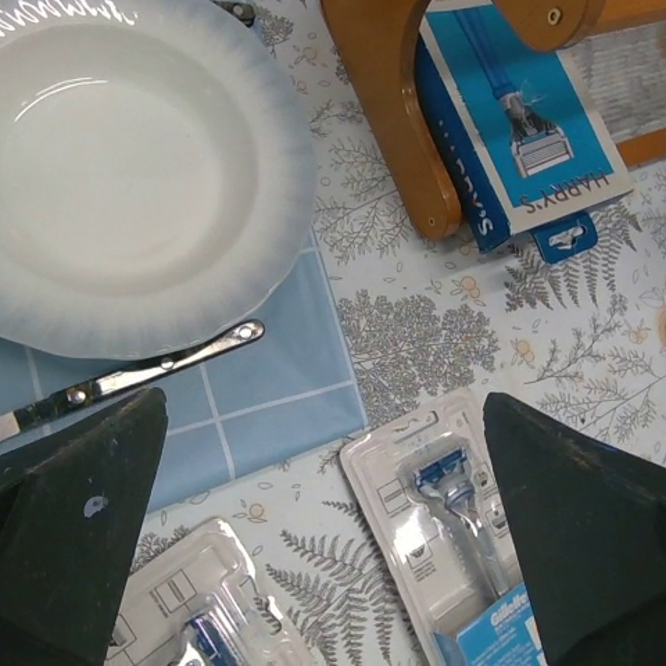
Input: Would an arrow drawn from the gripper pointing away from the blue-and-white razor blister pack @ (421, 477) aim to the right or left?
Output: left
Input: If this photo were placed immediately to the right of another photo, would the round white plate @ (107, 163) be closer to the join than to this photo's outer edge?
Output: yes
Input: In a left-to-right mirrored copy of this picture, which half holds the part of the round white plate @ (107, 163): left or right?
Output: right
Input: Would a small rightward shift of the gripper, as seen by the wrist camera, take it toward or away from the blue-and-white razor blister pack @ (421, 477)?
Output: toward
